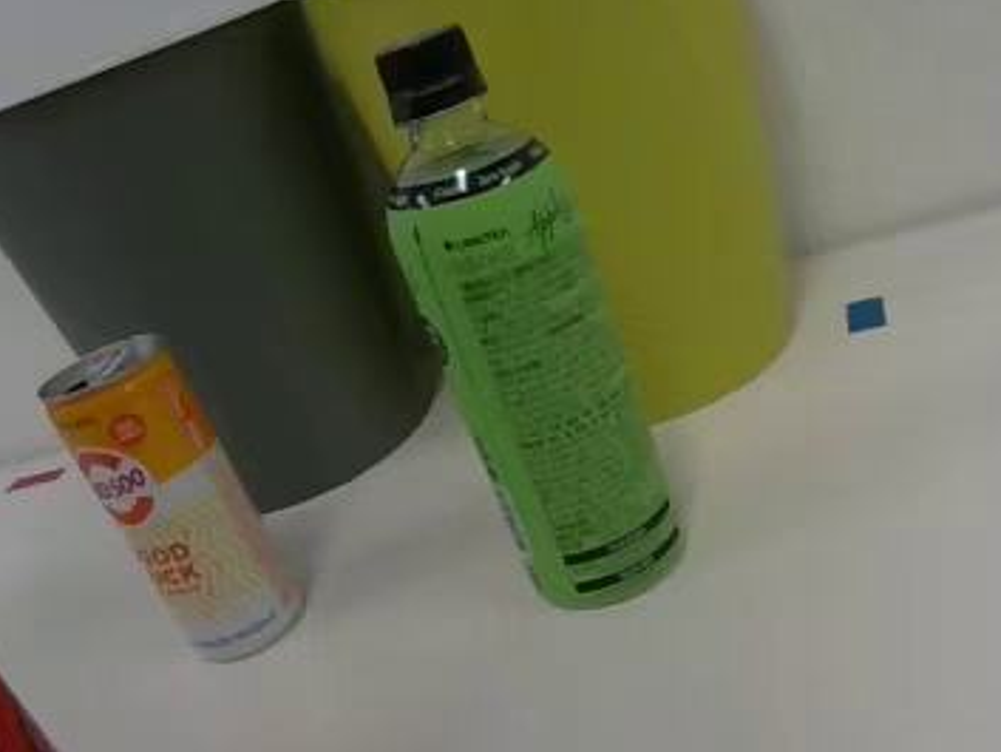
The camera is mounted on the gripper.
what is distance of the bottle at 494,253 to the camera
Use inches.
14 in
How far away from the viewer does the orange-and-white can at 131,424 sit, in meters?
0.42 m
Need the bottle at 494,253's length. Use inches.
8 in
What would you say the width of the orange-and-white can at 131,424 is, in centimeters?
5 cm
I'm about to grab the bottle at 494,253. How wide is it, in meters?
0.06 m
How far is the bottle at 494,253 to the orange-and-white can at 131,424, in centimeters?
17 cm
